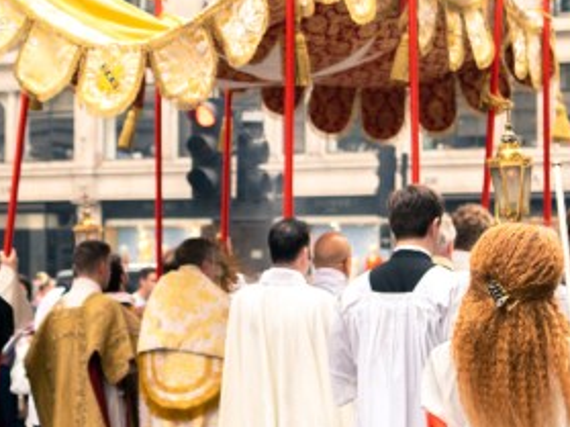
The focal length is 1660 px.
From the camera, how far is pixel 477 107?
14006 mm

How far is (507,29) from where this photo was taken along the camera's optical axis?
12213mm

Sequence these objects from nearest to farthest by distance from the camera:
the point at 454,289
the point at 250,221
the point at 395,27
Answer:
the point at 454,289 < the point at 395,27 < the point at 250,221

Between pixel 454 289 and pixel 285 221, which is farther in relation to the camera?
pixel 285 221

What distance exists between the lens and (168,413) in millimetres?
9868

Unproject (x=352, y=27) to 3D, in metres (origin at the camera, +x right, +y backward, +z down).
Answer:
(0.47, -11.64, -1.31)

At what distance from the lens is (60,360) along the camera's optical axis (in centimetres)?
1005

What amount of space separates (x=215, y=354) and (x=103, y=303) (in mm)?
755

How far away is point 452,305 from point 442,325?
0.12 m

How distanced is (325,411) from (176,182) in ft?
107

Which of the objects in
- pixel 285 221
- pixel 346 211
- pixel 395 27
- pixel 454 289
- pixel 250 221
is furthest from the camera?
pixel 346 211

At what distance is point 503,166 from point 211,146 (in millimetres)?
6216

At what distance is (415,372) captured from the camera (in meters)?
7.62

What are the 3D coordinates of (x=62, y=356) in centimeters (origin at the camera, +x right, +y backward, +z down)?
(-135, -1005, 87)

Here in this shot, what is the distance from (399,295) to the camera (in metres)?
7.65

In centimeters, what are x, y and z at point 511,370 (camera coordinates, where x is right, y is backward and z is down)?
(71, -524, 50)

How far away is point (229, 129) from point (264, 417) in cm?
586

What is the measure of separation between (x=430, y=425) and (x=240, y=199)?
32.5ft

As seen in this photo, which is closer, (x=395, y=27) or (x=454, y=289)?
(x=454, y=289)

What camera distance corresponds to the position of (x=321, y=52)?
12502 millimetres

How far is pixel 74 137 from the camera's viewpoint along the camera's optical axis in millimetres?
42673

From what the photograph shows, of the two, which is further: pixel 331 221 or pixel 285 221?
pixel 331 221

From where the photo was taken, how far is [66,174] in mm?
42444
